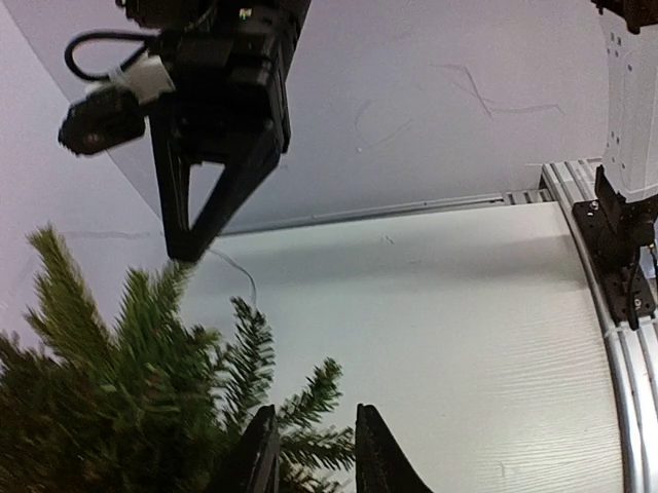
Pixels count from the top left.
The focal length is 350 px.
* **depth reading for the spot at pixel (605, 264) (inches):** 14.2
* **farthest of the spot at pixel (142, 82) and the spot at pixel (478, 328):** spot at pixel (478, 328)
* **the spot at pixel (469, 68) to the spot at pixel (478, 328) straight line (inches):** 13.3
* **which farther the spot at pixel (467, 438) or the spot at pixel (160, 150):** spot at pixel (467, 438)
* **real distance the spot at pixel (160, 150) to the spot at pixel (467, 438) (inches):** 15.6
* **distance camera to the spot at pixel (469, 68) (inches):** 15.6
* **Euclidean the spot at pixel (605, 264)–the spot at pixel (515, 334) (inches):** 6.4
* **the spot at pixel (515, 334) depth (from camera) (inches):** 14.8
